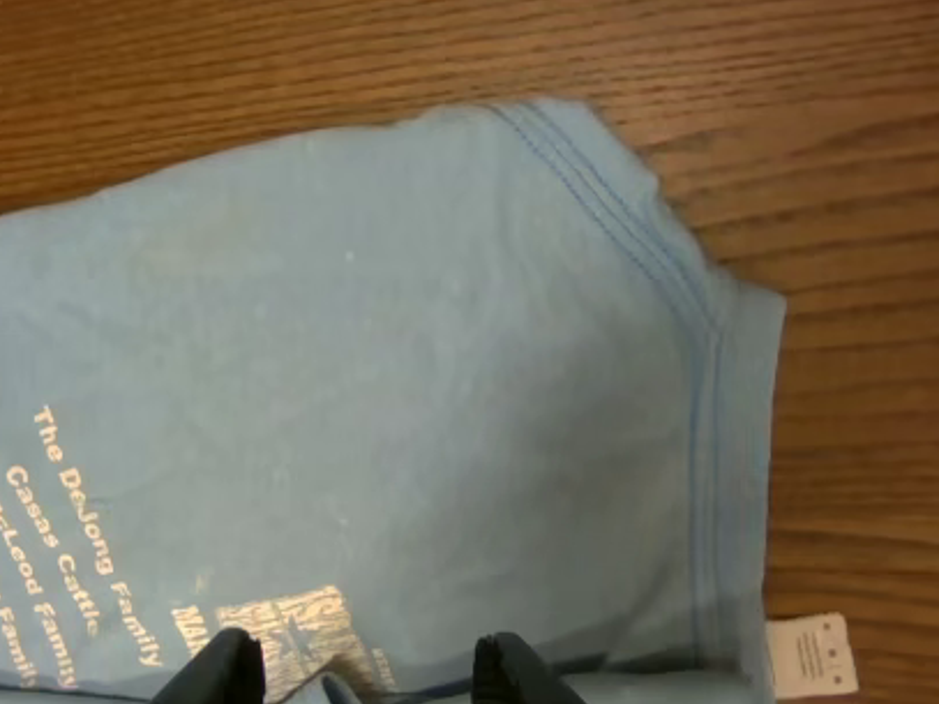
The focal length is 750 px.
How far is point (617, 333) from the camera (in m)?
0.237
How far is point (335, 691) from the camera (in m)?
0.279
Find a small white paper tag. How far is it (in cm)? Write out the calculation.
Pixel: (815, 672)
Edge pixels: (808, 618), (816, 696)
Size in pixels = √((816 − 808)² + (696 − 618)²) = 78 px
Real size ≈ 2.6 cm
Distance from the camera = focal length × real size / size in pixels = 750 × 2.6 / 78 = 25.0 cm
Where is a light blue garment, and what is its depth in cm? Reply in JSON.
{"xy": [349, 372], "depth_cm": 26.2}
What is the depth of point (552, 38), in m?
0.231
